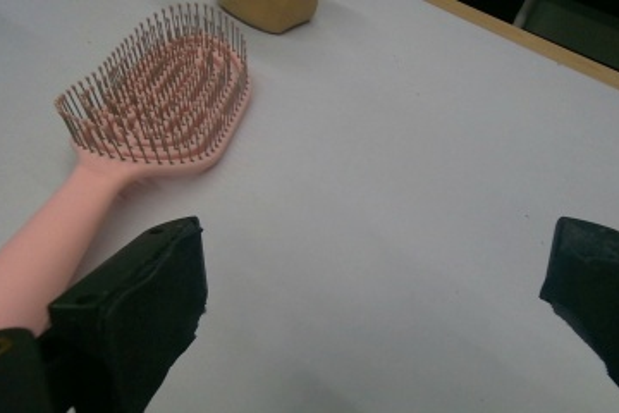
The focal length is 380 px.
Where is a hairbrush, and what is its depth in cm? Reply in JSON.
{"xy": [152, 110], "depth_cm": 19.8}
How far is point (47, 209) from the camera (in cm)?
14.0
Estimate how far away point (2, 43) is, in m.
0.229
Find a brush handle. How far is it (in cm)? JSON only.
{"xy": [26, 276], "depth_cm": 12.3}
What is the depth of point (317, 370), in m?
0.141
